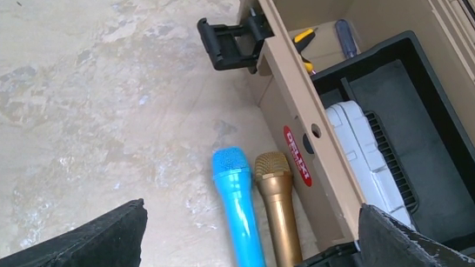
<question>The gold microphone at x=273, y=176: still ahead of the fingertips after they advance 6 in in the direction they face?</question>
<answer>Yep</answer>
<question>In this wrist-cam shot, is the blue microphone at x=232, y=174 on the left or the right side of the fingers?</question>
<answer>Left</answer>
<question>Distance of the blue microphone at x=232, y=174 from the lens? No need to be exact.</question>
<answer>17 in</answer>
